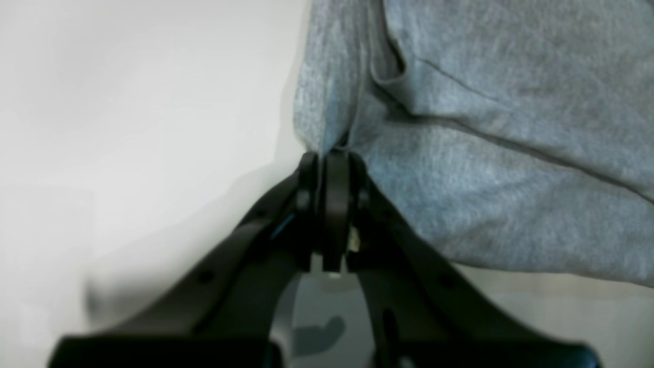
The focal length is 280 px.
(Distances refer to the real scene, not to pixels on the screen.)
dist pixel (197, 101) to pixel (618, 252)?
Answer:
25.2 cm
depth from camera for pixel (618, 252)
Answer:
17.1 cm
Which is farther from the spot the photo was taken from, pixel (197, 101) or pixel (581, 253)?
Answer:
pixel (581, 253)
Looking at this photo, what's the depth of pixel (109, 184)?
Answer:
10.5 cm
